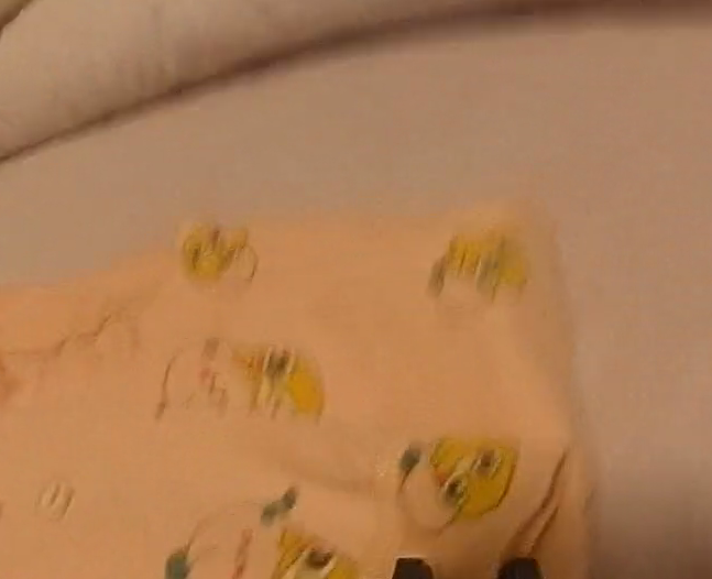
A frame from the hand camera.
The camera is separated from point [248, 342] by 7 inches.
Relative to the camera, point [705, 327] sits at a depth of 6 inches.
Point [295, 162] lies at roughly 10 inches from the camera.
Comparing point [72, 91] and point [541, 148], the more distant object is point [72, 91].
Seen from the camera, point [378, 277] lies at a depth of 7 inches.
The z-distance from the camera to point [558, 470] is 5 inches.
